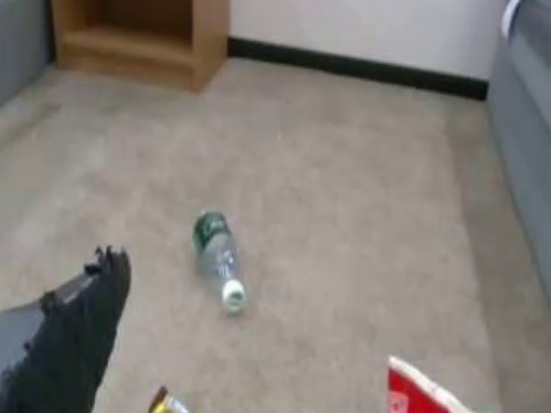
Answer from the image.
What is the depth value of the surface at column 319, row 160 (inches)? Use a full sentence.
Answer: The camera sees the surface at column 319, row 160 at a depth of 48.7 in.
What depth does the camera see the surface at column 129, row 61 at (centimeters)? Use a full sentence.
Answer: The surface at column 129, row 61 has a depth from the camera of 150.9 cm.
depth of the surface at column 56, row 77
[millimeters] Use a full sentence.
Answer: Relative to the camera, the surface at column 56, row 77 sits at a depth of 1493 mm.
